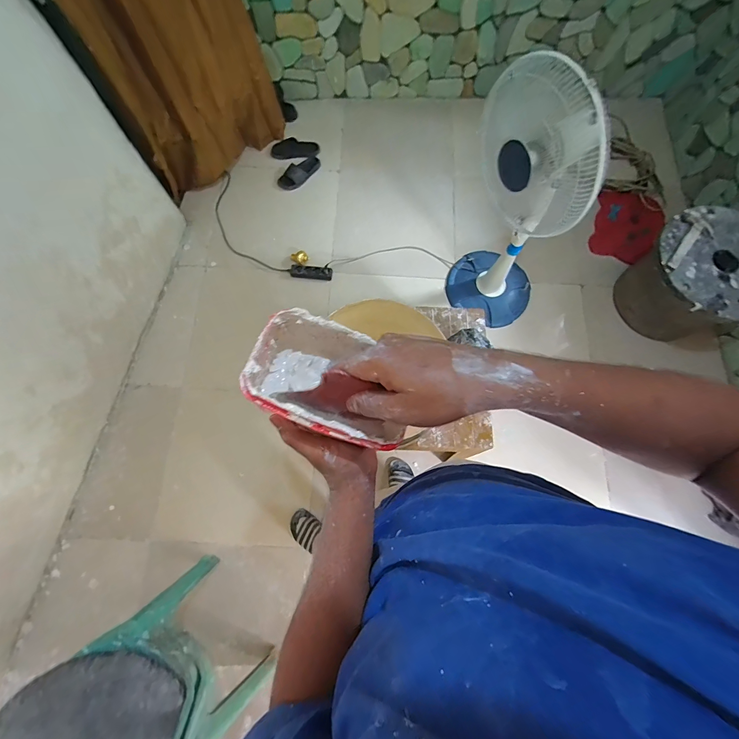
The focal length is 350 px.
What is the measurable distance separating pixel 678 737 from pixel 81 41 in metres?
1.661

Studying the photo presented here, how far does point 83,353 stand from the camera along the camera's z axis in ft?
4.288

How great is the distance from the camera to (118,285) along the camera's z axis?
139.3cm

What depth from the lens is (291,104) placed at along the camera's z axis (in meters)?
1.816

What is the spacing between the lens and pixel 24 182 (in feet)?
3.401

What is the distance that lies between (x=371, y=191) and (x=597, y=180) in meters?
1.221

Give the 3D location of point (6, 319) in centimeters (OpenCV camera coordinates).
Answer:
(-113.5, -15.6, 108.8)

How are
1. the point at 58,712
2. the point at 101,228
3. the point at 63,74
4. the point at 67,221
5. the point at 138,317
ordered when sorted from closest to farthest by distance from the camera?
1. the point at 58,712
2. the point at 63,74
3. the point at 67,221
4. the point at 101,228
5. the point at 138,317

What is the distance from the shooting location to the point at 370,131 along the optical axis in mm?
1846

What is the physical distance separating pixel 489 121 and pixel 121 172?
1.303 m

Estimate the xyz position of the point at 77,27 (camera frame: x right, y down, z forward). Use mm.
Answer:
(-799, -934, 951)

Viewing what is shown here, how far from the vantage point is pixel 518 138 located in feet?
2.864

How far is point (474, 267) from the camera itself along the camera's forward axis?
163.6 centimetres

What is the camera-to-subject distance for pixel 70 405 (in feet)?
4.229

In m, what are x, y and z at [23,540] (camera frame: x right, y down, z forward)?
(-1.209, 0.598, 1.217)

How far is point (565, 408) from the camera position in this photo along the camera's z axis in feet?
0.840

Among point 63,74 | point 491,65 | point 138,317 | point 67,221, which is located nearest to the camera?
point 63,74

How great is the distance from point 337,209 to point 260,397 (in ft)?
5.481

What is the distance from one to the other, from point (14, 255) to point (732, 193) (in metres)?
2.597

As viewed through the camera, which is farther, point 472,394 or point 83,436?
point 83,436

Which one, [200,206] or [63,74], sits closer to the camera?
[63,74]

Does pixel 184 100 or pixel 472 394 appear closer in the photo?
pixel 472 394

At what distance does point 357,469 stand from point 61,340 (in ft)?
4.611
